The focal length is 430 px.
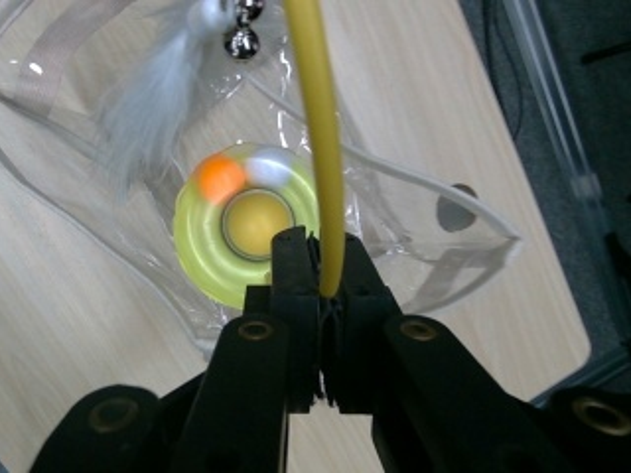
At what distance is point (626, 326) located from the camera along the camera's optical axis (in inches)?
54.35

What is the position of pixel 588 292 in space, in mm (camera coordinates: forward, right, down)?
(1341, 801, 166)

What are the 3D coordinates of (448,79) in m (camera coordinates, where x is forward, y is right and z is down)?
(0.443, 0.132, -0.158)

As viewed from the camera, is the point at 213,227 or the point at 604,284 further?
the point at 604,284

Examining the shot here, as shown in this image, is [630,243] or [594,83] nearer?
[594,83]

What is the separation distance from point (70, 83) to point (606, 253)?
4.789 ft

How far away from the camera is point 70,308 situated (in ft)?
1.225

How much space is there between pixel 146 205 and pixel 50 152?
94 mm

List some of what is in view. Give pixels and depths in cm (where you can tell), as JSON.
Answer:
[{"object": "disc", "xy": [247, 231], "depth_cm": 16.9}, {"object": "white feather", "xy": [144, 97], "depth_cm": 36.5}, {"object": "small bell", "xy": [241, 38]}, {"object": "thin yellow stem", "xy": [312, 119]}]

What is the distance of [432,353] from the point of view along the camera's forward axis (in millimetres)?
68

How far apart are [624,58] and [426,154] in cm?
116.9

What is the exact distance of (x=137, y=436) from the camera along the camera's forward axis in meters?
0.051

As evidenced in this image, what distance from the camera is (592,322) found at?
1359 millimetres

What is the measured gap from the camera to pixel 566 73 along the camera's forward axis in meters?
1.218

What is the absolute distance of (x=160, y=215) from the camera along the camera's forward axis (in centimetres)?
38.5

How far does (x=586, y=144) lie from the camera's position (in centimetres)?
126.9

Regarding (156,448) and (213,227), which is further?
(213,227)

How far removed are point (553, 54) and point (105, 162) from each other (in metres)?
1.240
